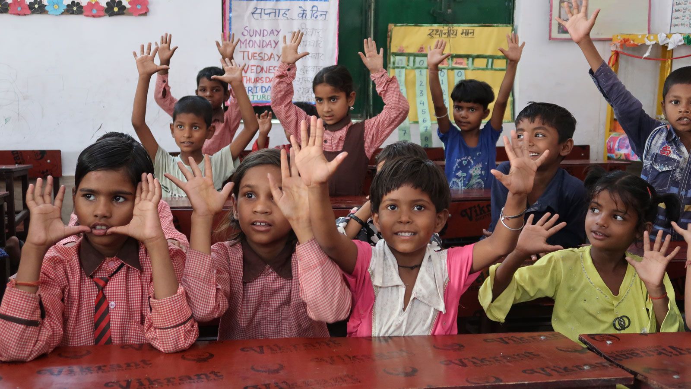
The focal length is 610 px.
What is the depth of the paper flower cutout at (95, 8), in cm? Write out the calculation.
Opposite edges: (83, 8), (104, 8)
Actual size ≈ 18.0 cm
Size in the image = 104 - 83 = 21 px
Depth = focal length × actual size / size in the image = 610 × 18.0 / 21 = 522.9 cm
